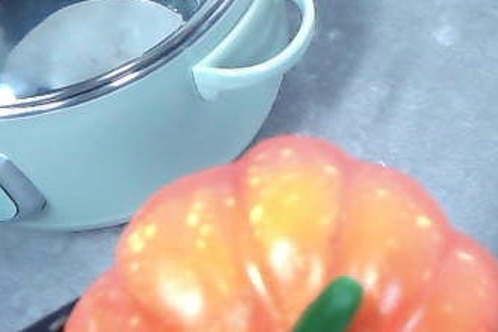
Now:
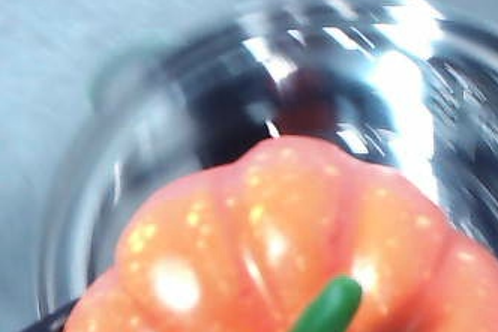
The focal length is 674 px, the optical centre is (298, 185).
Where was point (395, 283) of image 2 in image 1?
moved
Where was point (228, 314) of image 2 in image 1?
moved
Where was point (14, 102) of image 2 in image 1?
out of view
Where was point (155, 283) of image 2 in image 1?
moved
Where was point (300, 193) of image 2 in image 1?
moved
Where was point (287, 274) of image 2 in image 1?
moved
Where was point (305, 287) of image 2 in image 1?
moved
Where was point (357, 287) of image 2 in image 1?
moved
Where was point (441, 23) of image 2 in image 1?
out of view
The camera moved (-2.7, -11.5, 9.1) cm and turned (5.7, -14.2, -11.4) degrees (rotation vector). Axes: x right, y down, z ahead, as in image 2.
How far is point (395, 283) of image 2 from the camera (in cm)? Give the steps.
Same point in image 1: it moved, so can't triangulate
Estimated depth: about 9.2 cm
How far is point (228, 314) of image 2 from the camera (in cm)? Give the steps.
Same point in image 1: it moved, so can't triangulate
Estimated depth: about 8.7 cm
